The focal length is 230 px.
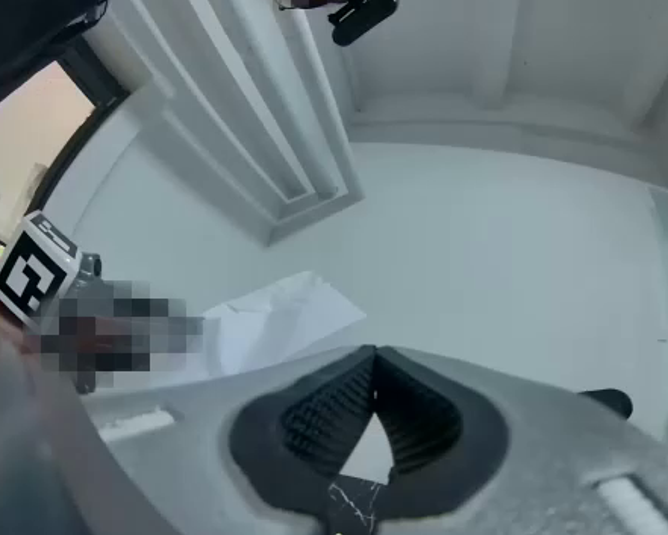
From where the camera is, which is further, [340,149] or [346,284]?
[346,284]

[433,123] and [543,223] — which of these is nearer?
[543,223]

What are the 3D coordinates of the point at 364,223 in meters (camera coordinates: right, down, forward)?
(0.176, -0.257, 1.316)

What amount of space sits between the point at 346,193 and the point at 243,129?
2.406ft

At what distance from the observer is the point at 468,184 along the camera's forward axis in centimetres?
116.3

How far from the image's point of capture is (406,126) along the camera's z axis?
5.545ft

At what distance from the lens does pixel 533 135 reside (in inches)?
48.46

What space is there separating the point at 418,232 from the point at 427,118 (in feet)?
4.145

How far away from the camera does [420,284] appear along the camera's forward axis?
107.4 cm

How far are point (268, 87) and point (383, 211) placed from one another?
2.909ft

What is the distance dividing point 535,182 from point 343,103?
1.760 meters

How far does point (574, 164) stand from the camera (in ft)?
3.022

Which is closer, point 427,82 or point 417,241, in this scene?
point 417,241

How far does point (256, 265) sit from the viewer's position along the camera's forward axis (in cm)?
147.4

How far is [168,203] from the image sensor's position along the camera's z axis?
0.892 m

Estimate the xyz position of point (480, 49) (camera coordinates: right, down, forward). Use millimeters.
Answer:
(1136, -1748, 1107)

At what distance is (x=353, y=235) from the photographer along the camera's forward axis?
4.295ft

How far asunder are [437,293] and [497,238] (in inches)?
17.48

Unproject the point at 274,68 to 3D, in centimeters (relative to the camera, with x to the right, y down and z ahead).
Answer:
(-26.5, -77.5, 71.4)

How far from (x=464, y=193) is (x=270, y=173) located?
48.08 inches

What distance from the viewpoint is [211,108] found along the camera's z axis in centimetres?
89.6

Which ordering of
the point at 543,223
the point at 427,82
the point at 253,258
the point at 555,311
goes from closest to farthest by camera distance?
the point at 555,311 < the point at 543,223 < the point at 253,258 < the point at 427,82

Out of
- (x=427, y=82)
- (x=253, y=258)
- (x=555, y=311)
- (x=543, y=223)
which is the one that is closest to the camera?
(x=555, y=311)
